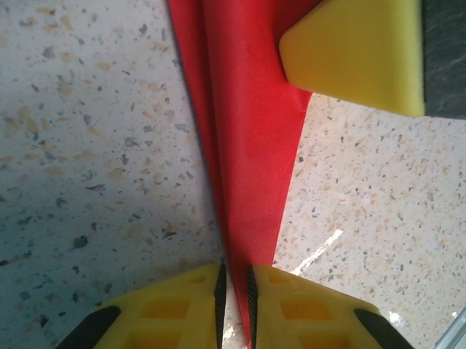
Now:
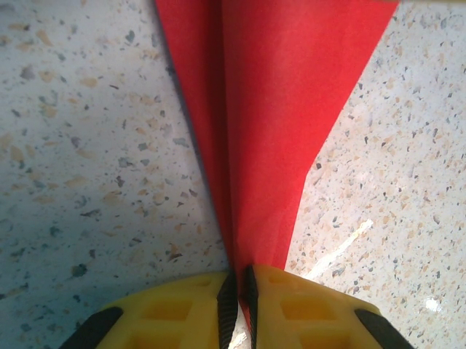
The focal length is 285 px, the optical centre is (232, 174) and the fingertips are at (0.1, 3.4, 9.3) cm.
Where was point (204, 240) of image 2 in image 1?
[198, 220]
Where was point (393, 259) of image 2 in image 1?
[363, 250]
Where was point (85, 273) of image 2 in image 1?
[86, 245]
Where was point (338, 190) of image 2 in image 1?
[317, 183]
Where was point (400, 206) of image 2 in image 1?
[370, 201]
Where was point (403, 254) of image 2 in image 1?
[372, 246]
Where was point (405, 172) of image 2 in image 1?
[374, 171]
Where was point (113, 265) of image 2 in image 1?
[112, 239]
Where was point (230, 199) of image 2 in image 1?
[223, 183]
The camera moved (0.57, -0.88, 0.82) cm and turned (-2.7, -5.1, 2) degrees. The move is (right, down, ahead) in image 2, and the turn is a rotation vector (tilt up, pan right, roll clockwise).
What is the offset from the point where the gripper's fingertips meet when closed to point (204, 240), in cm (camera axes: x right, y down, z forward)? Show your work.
Match in image 1: (198, 220)
Lens distortion: small
Corrected for the turn = (198, 220) rotated by (2.7, 5.1, -2) degrees = (225, 207)
Parallax in y = 207 − 240 = -33 px
Pixels from centre = 207 − 174 = 33 px
Depth = (focal length × move down − pixels from centre × move ahead) / parallax = (285 × (-0.88) − 33 × 0.82) / (-33) = (-250.8 − 27.06) / (-33) = -277.86 / (-33) = 8.4 cm
Right of the camera = (x − centre x) × depth / focal length = (204 − 232) × 8.4 / 285 = -0.8 cm
Down from the camera = (y − centre y) × depth / focal length = (240 − 174) × 8.4 / 285 = 1.9 cm
From the fingertips = (right, down, depth) − fingertips = (-0.8, 1.9, 8.4) − (0.1, 3.4, 9.3) = (-0.9, -1.5, -0.9) cm
Would closing now pinch that exact spot? maybe
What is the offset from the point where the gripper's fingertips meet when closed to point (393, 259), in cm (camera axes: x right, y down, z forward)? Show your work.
Match in image 1: (363, 250)
Lens distortion: small
Corrected for the turn = (363, 250) rotated by (2.7, 5.1, -2) degrees = (396, 234)
Parallax in y = 234 − 259 = -25 px
Pixels from centre = 234 − 174 = 60 px
Depth = (focal length × move down − pixels from centre × move ahead) / parallax = (285 × (-0.88) − 60 × 0.82) / (-25) = (-250.8 − 49.2) / (-25) = -300 / (-25) = 12.0 cm
Right of the camera = (x − centre x) × depth / focal length = (393 − 232) × 12.0 / 285 = 6.8 cm
Down from the camera = (y − centre y) × depth / focal length = (259 − 174) × 12.0 / 285 = 3.6 cm
From the fingertips = (right, down, depth) − fingertips = (6.8, 3.6, 12.0) − (0.1, 3.4, 9.3) = (6.7, 0.2, 2.7) cm
Would closing now pinch that exact spot? no
